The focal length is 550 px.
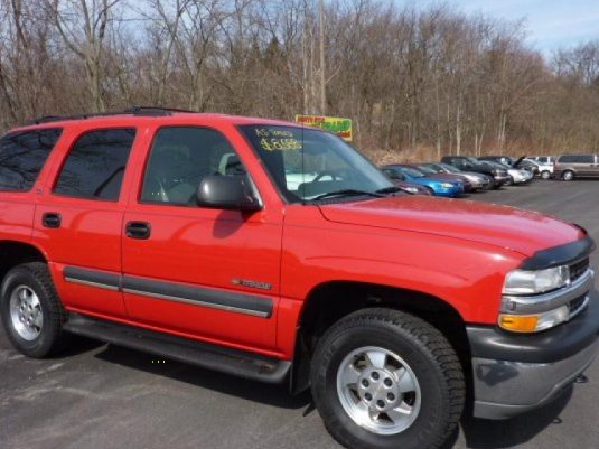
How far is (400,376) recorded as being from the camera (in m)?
3.07

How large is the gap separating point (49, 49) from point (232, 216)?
59.7ft

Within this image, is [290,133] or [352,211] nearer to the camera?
[352,211]

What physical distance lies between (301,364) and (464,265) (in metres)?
1.22

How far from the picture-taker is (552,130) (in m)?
60.0

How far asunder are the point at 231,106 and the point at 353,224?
29.1 m

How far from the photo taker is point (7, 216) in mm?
4649

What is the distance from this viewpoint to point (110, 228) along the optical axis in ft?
13.0

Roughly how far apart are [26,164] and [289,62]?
27821 mm

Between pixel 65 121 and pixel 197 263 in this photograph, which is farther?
pixel 65 121

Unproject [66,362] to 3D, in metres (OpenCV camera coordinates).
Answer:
(-2.00, 1.18, 4.67)

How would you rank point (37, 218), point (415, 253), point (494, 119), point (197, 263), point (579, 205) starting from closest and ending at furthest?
point (415, 253) < point (197, 263) < point (37, 218) < point (579, 205) < point (494, 119)

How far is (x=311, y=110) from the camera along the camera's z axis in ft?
86.3

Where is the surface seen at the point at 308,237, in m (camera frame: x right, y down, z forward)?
(0.05, 0.08, 3.18)

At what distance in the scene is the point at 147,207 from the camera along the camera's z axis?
382cm

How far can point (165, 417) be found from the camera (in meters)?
3.64

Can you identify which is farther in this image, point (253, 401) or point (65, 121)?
point (65, 121)

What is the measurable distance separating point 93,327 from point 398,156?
149 feet

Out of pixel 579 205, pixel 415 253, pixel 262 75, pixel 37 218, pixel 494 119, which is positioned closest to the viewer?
pixel 415 253

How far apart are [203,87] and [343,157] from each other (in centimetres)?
2618

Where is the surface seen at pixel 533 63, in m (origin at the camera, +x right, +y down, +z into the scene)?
(23.48, -16.18, 56.34)

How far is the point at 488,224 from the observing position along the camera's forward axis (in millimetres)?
3111

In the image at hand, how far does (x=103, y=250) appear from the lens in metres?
4.00
